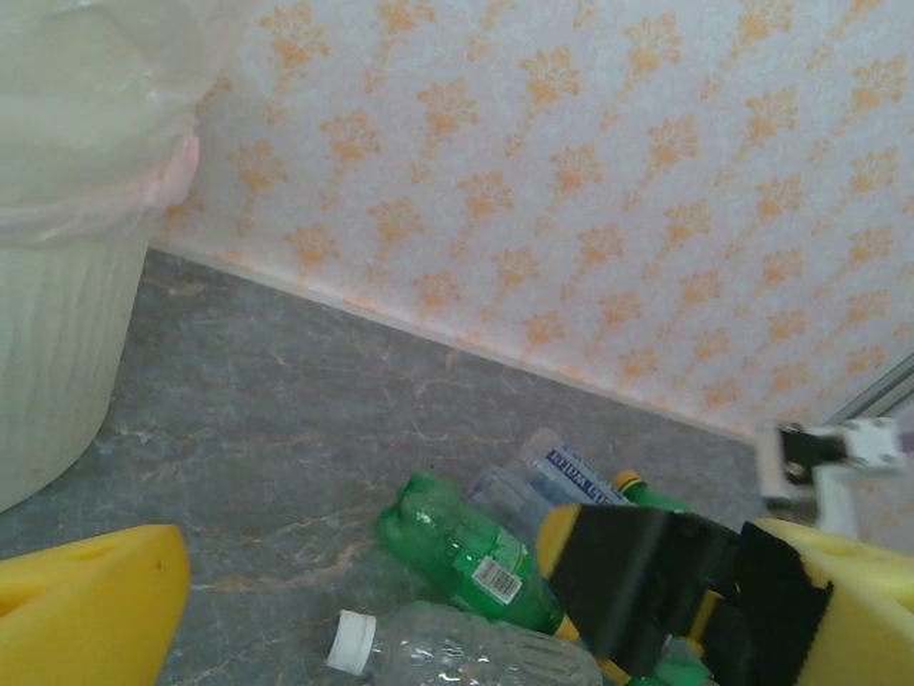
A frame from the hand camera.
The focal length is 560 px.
Query: remaining end effector advance to the bottle near 471,650? Measure in millimeters.
Result: 141
Query: In image space from the wrist cam, does the gripper go up or down toward the bottle near 471,650?
Result: down
Query: What left-right shift would put the TCP in line with the bottle near 471,650? Measure in millimeters.
Result: right by 9
